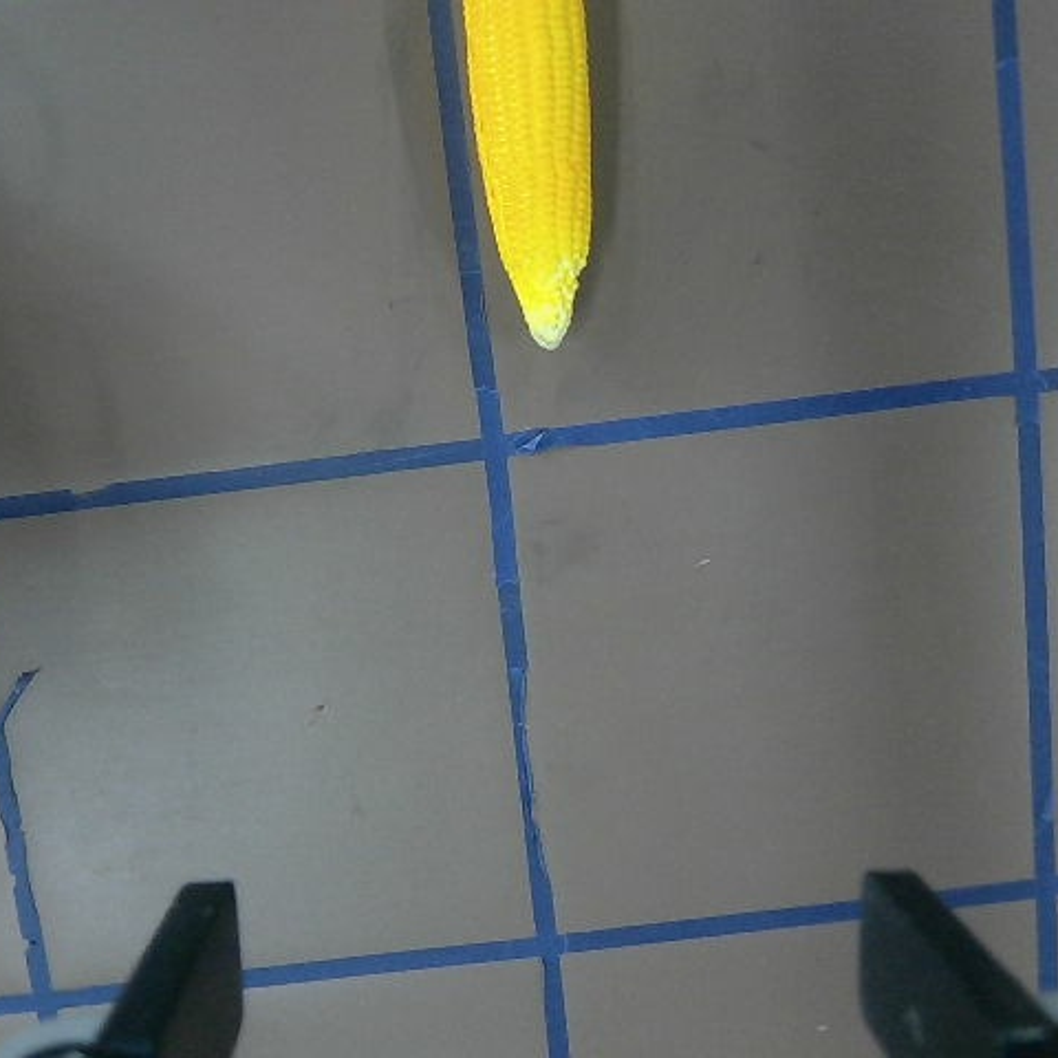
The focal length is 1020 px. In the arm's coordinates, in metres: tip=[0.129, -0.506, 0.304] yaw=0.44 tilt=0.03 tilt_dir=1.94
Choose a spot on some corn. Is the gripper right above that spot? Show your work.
Corn: at (530, 78)
Where the gripper would land: (498, 611)
Offset right in the image: about 0.015 m
Offset up in the image: about 0.215 m
Image right, in the arm's axes = (cos(yaw), sin(yaw)) = (cos(0.44), sin(0.44)) = (0.905, 0.426)
Image up, in the arm's axes = (-sin(yaw), cos(yaw)) = (-0.426, 0.905)
Move = offset right * image right + offset up * image up = 0.015 * (0.905, 0.426) + 0.215 * (-0.426, 0.905) = (-0.078, 0.201) m
New position = tip + move = (0.129, -0.506) + (-0.078, 0.201) = (0.051, -0.305) m
Length of the move = sqrt((-0.078)^2 + 0.201^2) = 0.216 m
Lined up (within 0.02 m)? 0.216 >= 0.02, so no
